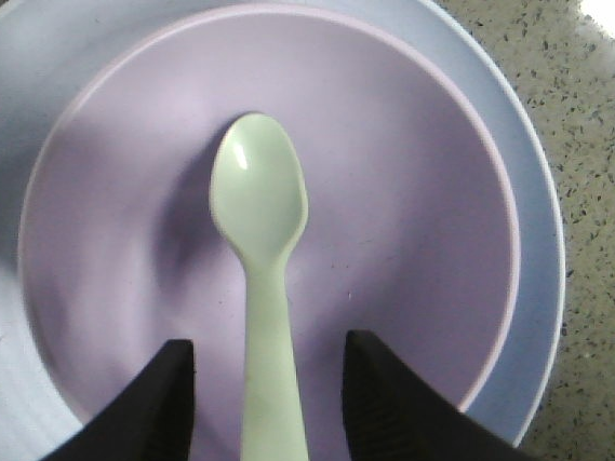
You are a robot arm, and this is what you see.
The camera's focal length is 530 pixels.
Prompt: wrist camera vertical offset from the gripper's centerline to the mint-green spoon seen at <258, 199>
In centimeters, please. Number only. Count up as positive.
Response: 1.7

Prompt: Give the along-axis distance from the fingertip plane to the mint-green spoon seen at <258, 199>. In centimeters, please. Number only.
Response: 7.0

